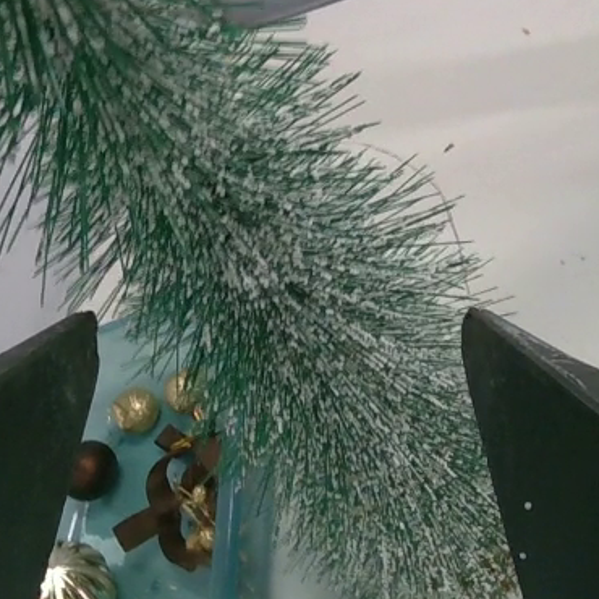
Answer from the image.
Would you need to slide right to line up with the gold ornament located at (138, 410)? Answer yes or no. No.
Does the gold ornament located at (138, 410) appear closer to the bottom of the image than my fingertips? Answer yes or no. Yes.
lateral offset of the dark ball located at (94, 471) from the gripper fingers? Probably 15 centimeters left.
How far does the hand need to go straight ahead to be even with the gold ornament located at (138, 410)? 15 centimeters from the fingertips.
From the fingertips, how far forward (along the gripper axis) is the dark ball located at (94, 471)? Still 10 centimeters.
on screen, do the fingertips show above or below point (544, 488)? In the photo, the fingertips are above point (544, 488).
